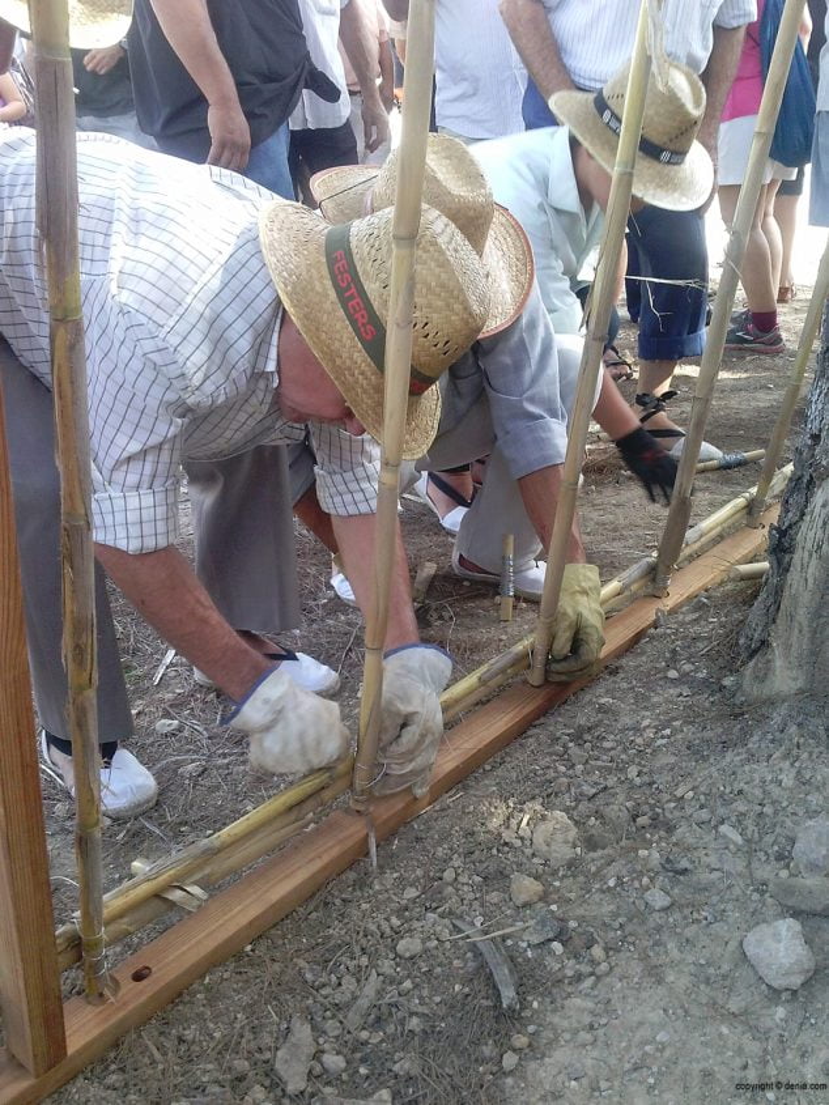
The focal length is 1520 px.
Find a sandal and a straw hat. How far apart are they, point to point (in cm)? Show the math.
Sandal: pixel (670, 432), depth ≈ 294.1 cm
Straw hat: pixel (358, 305), depth ≈ 179.6 cm
Gap across the image ≈ 56.3 cm
Depth gap = 294.1 - 179.6 = 114.5 cm
Distance = sqrt(gap across the image^2 + depth gap^2) = sqrt(56.3^2 + 114.5^2) = 127.6 cm
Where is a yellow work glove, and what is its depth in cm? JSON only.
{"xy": [577, 624], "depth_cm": 229.8}
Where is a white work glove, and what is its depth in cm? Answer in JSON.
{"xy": [411, 715], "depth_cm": 201.2}
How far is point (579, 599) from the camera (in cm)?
231.4
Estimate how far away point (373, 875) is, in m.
2.045
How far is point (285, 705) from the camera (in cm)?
196.6
